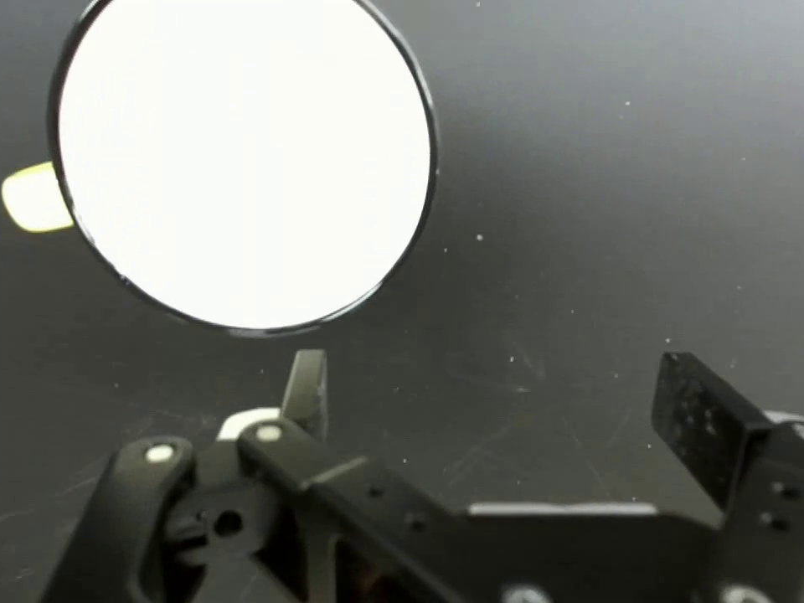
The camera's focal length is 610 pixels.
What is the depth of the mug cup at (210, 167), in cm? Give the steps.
Real size ≈ 9.4 cm
Edge pixels: (54, 167), (435, 167)
Size in the image = 435 − 54 = 381 px
Depth = focal length × real size / size in the image = 610 × 9.4 / 381 = 15.0 cm
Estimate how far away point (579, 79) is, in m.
0.23
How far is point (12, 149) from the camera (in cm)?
23.4
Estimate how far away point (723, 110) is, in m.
0.24
